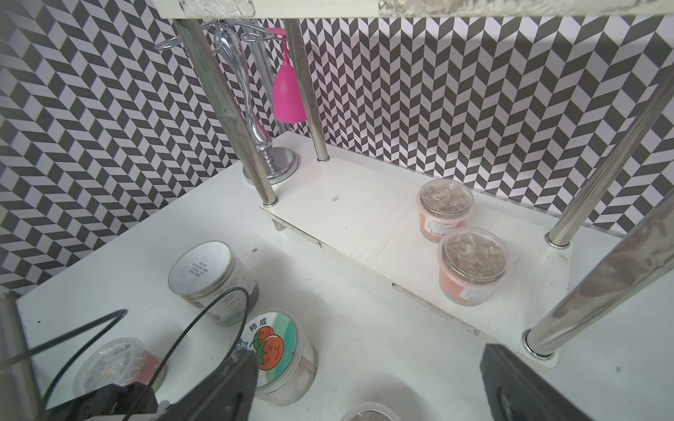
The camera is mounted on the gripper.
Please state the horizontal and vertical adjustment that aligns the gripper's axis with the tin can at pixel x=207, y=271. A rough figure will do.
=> 21 centimetres left and 11 centimetres down
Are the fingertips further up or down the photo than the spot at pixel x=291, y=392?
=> up
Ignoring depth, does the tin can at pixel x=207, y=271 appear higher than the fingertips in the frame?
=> yes
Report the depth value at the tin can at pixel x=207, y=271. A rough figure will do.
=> around 32 centimetres
